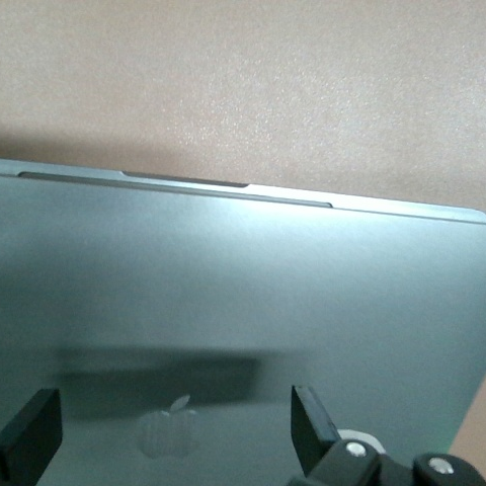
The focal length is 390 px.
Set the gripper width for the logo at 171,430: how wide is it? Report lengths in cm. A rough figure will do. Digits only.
3
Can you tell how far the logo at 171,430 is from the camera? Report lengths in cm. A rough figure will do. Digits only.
18
